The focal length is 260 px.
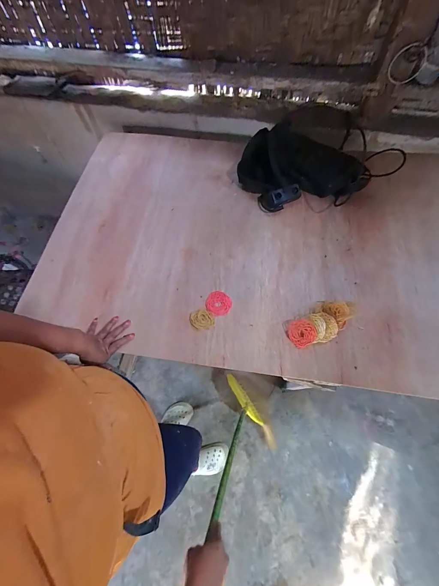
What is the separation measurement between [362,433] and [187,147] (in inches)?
57.20

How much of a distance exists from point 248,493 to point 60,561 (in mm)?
1184

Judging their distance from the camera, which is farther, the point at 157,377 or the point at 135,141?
the point at 157,377

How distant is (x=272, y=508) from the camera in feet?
3.70

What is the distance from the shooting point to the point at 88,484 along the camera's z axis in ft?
0.82

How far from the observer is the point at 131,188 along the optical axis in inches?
35.83

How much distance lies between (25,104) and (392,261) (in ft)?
5.07

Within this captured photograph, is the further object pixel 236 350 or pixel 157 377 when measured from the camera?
pixel 157 377

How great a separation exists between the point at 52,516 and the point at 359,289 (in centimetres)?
71.4

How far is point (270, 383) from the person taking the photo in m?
1.31

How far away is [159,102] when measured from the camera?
103.6 cm

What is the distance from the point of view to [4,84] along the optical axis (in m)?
1.17

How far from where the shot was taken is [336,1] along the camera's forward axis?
745 mm

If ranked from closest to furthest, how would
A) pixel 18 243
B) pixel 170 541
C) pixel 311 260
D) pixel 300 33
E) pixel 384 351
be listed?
pixel 384 351
pixel 311 260
pixel 300 33
pixel 170 541
pixel 18 243

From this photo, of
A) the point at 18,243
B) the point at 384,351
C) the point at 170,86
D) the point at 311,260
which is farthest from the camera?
the point at 18,243

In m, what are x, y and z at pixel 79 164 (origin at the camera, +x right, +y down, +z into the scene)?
(-0.726, -0.668, 1.370)

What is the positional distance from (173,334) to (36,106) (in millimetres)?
1204

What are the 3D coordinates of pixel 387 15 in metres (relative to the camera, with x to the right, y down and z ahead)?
(0.470, -0.777, 0.740)

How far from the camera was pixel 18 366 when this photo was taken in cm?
25.7

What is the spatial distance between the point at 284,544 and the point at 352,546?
0.27 m

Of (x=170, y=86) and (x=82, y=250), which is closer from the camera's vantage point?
(x=82, y=250)

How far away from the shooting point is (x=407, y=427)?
122.2 centimetres

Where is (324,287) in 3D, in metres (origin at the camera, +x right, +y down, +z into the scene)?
(0.279, -0.014, 0.702)
